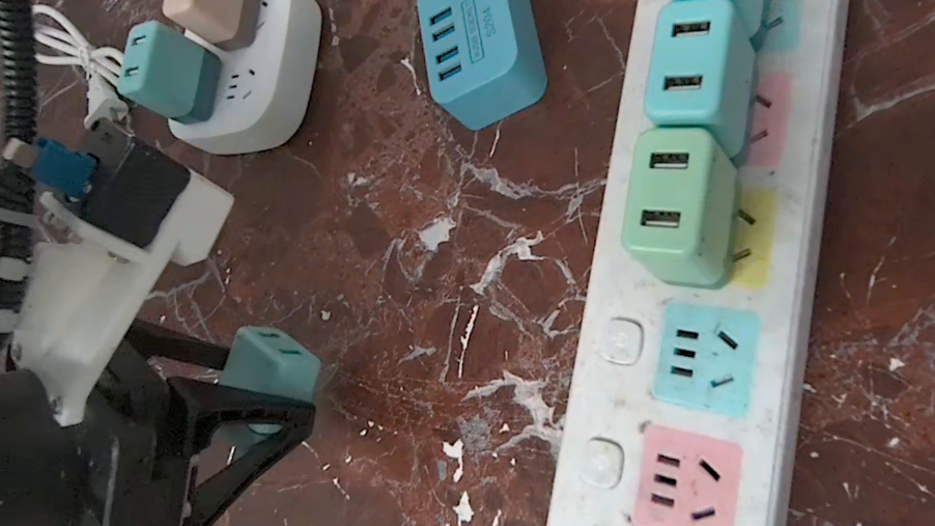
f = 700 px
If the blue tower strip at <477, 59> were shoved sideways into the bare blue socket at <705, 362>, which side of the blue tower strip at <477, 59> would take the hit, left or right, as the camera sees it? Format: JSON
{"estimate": "right"}
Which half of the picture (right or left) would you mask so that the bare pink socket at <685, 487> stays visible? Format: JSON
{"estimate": "left"}
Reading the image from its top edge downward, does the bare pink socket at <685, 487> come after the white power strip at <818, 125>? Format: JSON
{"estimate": "yes"}
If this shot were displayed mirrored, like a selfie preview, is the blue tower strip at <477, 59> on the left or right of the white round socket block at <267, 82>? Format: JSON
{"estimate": "left"}
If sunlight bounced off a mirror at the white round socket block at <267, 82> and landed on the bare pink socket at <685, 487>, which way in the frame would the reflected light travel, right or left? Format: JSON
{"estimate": "right"}
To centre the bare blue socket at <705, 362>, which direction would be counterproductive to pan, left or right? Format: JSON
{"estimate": "left"}
